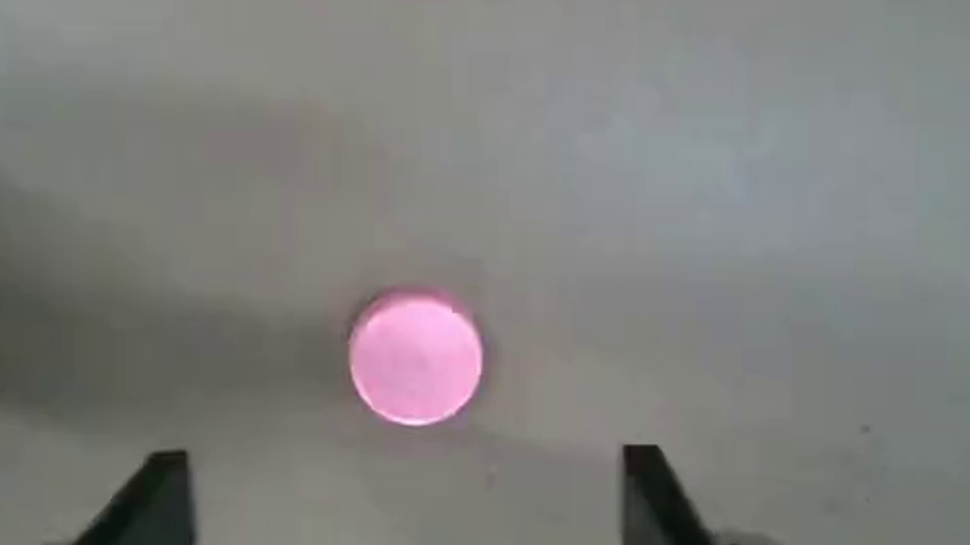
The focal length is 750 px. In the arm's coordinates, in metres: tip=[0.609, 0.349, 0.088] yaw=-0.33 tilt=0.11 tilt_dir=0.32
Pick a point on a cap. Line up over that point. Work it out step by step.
Cap: at (416, 352)
Going straight down, the gripper lands at: (406, 359)
Error right in the image: about 0.003 m
Error up in the image: about 0.002 m
Image right, in the arm's axes = (cos(yaw), sin(yaw)) = (cos(-0.33), sin(-0.33)) = (0.946, -0.324)
Image up, in the arm's axes = (-sin(yaw), cos(yaw)) = (0.324, 0.946)
Move = error right * image right + error up * image up = 0.003 * (0.946, -0.324) + 0.002 * (0.324, 0.946) = (0.003, 0.001) m
Target = tip + move = (0.609, 0.349) + (0.003, 0.001) = (0.612, 0.350) m
Length of the move = sqrt(0.003^2 + 0.001^2) = 0.003 m
Lined up before moving (within 0.02 m)? 0.003 < 0.02, so yes
